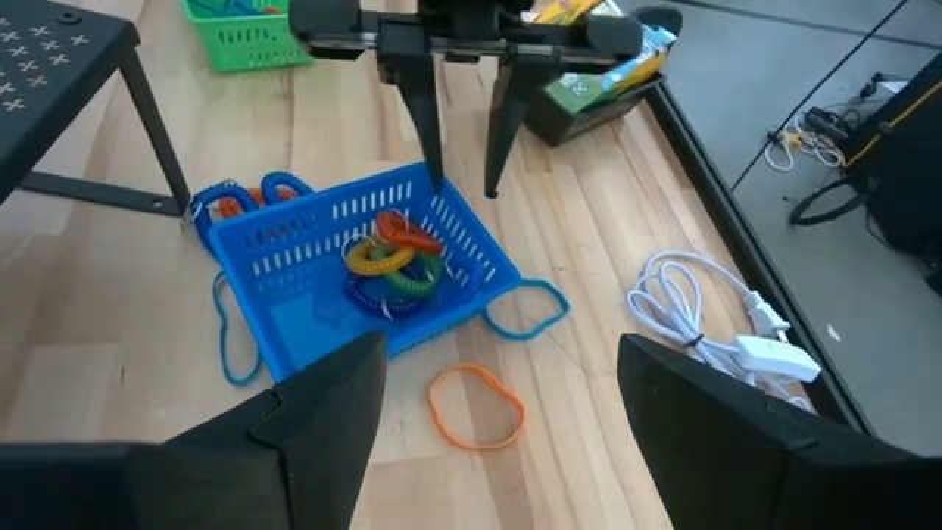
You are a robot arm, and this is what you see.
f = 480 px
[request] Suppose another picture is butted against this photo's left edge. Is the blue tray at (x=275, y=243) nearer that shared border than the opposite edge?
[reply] yes
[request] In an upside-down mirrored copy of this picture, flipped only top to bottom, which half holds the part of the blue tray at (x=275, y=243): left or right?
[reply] left
